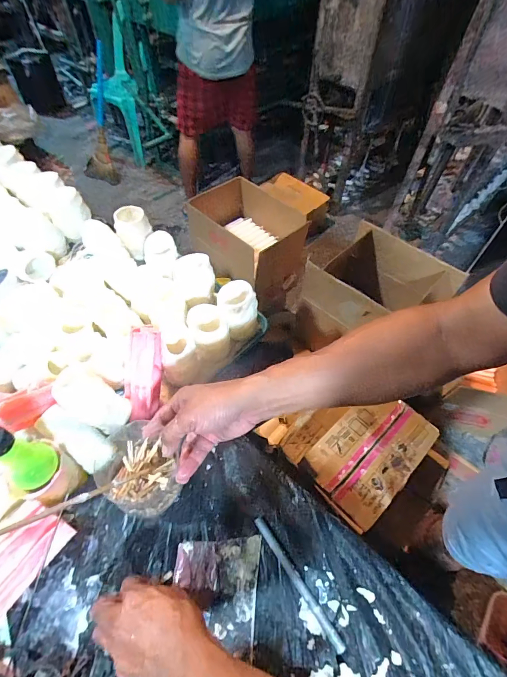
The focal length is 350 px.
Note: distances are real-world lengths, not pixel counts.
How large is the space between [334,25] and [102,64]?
50.23 inches

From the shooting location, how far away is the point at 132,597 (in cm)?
35.9

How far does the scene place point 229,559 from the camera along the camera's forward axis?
444 millimetres

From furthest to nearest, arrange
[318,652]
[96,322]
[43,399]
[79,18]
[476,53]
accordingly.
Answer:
[79,18] → [476,53] → [96,322] → [43,399] → [318,652]

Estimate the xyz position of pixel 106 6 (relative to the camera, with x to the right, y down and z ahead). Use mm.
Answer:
(-711, -1605, 1682)

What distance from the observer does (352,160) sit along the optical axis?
6.594 ft

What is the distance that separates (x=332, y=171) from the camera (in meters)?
2.10

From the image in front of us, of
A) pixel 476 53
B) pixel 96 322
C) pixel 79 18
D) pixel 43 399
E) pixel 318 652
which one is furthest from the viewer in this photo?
pixel 79 18

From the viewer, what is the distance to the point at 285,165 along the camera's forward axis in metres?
2.51

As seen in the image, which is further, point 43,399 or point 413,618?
point 43,399

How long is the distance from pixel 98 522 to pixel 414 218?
148.8cm

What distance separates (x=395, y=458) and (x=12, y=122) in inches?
96.55

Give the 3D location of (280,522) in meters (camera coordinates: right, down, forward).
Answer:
(0.036, 0.247, 0.468)

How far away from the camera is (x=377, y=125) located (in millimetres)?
1920

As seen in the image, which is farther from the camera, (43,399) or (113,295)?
(113,295)

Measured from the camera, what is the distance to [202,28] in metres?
1.36

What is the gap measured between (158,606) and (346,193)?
2093 millimetres

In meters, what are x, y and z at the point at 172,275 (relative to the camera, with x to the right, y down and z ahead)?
(-0.156, -0.121, 0.668)

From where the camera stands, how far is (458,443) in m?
1.27

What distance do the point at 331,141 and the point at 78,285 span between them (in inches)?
66.43

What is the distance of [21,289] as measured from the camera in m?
0.67

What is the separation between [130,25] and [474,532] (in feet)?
7.39

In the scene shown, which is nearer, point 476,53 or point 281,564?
point 281,564
